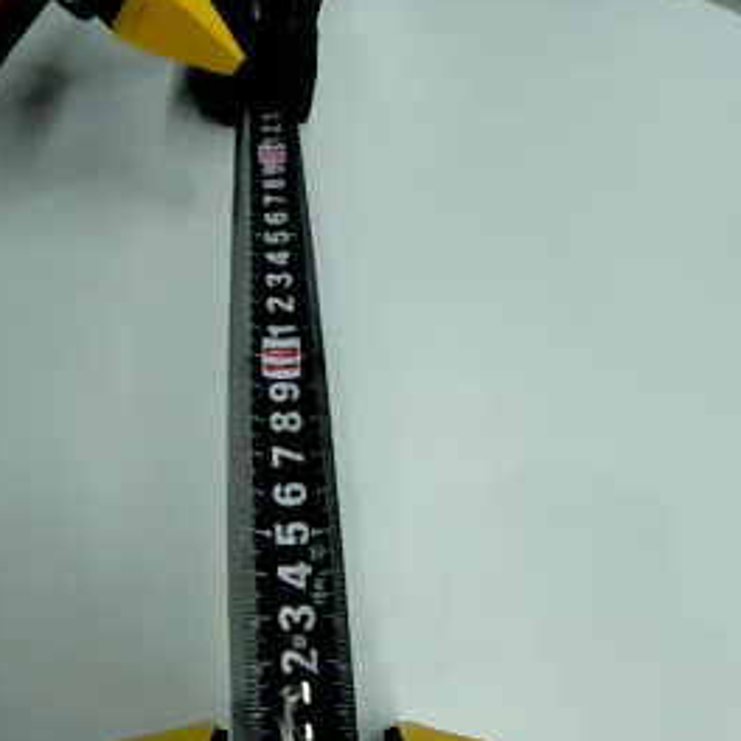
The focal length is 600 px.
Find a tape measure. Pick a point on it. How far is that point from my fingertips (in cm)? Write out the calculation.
Where the fingertips would meet: at (325, 704), depth ≈ 12.5 cm
Tape measure: at (296, 686), depth ≈ 11.3 cm
Forward = object depth − fingertip depth = 11.3 − 12.5 = -1.2 cm
Right of the fingertips ≈ -0.6 cm
Down from the fingertips ≈ -1.0 cm
Total distance = √(forward² + right² + down²) = √((-1.2)² + (-0.6)² + (-1.0)²) = 1.7 cm
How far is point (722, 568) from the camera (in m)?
0.145
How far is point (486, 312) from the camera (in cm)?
18.4
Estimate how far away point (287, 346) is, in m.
0.164
